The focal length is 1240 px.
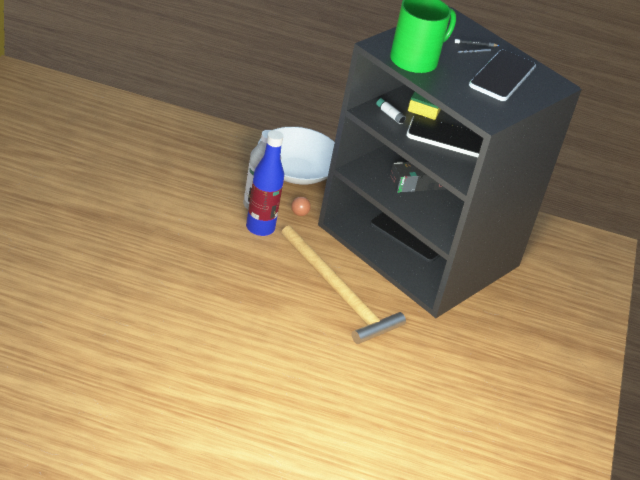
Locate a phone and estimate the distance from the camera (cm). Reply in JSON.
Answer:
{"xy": [502, 75], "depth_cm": 225.2}

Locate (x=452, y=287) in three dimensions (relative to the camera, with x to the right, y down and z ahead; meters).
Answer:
(0.253, 0.091, 2.371)

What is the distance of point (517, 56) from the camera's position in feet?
7.581

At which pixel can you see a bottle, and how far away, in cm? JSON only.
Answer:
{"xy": [266, 188], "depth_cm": 242.4}

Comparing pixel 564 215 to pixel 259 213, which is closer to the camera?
pixel 259 213

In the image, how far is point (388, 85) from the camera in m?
2.415

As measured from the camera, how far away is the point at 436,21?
2.165m

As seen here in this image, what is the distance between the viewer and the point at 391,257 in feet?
8.187

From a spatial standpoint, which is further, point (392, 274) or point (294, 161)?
point (294, 161)

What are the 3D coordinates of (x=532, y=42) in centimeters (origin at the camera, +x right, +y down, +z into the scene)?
(79.6, -74.0, 465.9)

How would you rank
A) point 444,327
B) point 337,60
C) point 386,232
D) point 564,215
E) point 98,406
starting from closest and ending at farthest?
point 98,406 < point 444,327 < point 386,232 < point 564,215 < point 337,60

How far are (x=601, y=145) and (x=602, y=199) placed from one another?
30.4 cm

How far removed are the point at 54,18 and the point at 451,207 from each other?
90.74 inches

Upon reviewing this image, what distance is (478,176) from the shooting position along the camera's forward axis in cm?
217.3

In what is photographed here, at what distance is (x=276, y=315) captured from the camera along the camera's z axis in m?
2.338

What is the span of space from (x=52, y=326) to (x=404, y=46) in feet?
2.635

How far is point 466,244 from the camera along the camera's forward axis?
2.302m

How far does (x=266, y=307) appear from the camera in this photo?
2.350 m

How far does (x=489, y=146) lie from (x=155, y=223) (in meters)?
0.722
